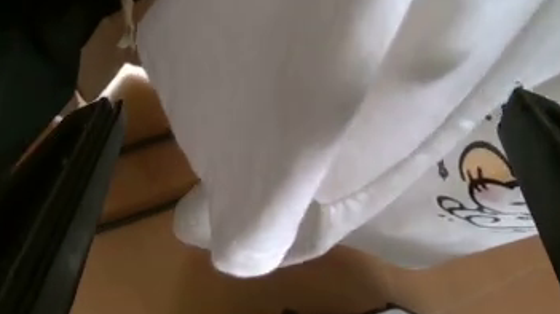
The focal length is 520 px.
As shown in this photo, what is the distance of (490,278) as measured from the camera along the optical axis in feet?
4.355

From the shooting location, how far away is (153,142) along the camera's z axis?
4.130ft

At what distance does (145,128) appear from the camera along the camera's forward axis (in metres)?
1.242

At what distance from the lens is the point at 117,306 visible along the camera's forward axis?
1.163 m

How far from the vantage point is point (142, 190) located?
4.038 feet

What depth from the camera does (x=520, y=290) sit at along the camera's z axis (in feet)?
4.361
